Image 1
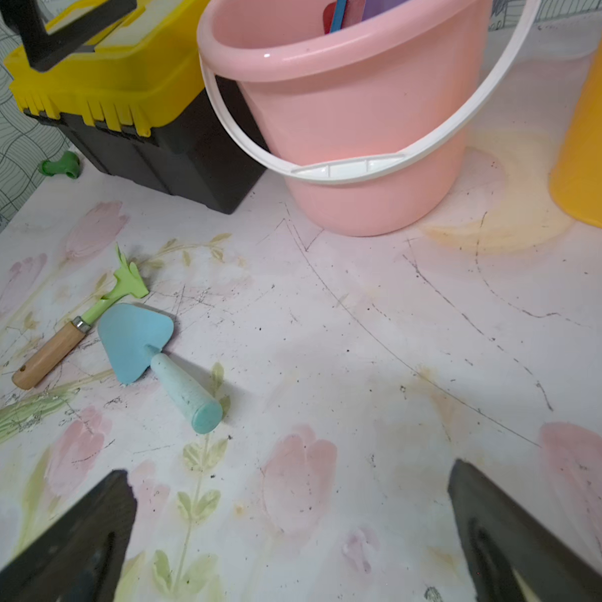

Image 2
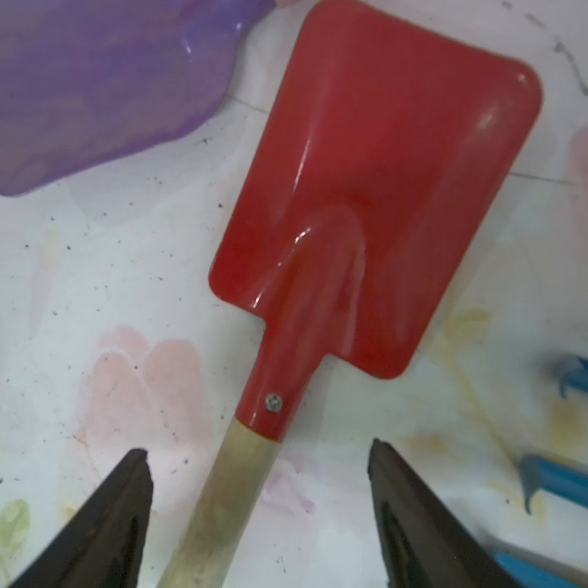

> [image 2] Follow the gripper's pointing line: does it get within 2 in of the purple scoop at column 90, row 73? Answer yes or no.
no
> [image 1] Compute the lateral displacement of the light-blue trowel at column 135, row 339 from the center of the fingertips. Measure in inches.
left: 6.4 in
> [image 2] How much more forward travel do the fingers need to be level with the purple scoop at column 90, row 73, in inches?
about 2.6 in
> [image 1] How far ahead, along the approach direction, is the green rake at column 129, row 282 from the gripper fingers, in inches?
about 12.0 in
